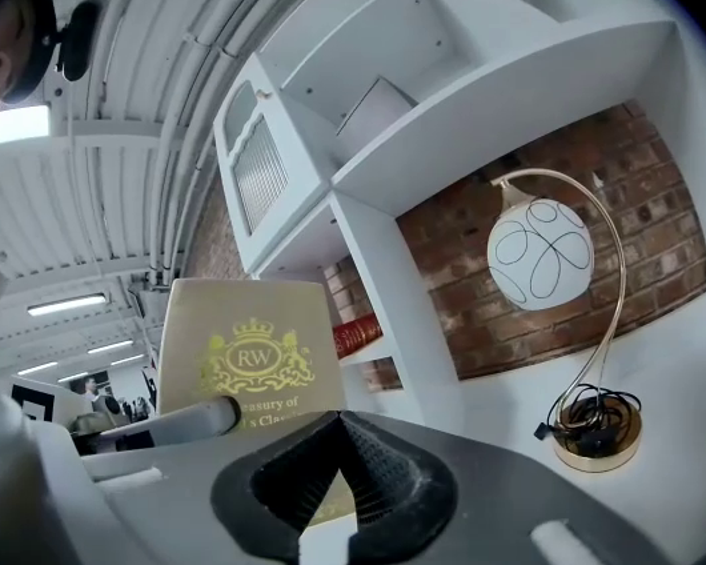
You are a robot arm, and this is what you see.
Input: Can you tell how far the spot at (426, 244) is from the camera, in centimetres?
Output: 51.5
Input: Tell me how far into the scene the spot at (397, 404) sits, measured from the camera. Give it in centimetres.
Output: 48.9
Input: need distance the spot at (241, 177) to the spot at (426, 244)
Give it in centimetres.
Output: 50.9
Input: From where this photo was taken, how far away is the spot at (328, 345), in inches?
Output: 7.3
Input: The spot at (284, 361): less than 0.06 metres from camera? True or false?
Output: false
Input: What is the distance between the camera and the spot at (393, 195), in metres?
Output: 0.386
